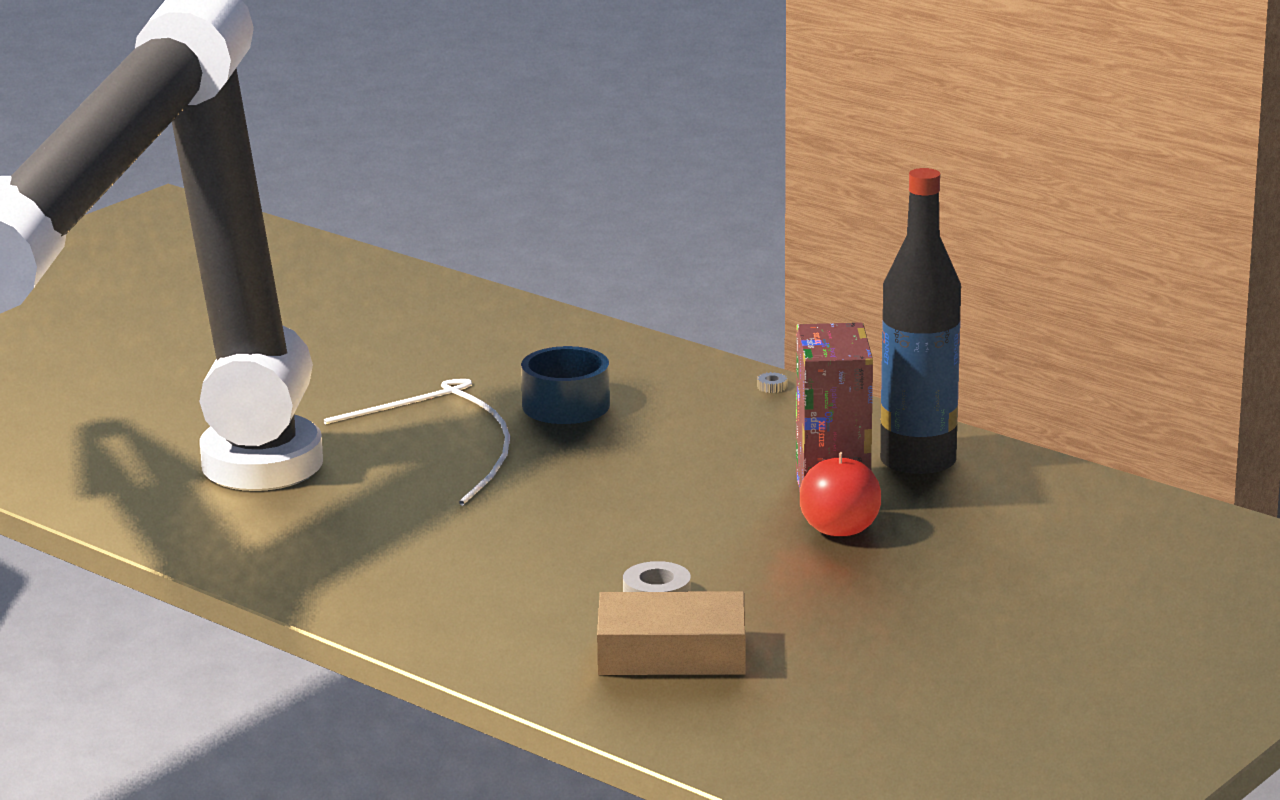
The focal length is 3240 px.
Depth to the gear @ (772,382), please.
Roughly 3.38 metres
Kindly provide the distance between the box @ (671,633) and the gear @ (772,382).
Roughly 0.62 metres
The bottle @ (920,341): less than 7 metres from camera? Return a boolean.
True
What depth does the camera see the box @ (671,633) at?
Roughly 2.81 metres
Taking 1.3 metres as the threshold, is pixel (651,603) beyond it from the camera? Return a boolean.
True
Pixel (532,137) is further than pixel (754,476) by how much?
Roughly 3.67 metres
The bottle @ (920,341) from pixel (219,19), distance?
Roughly 0.74 metres
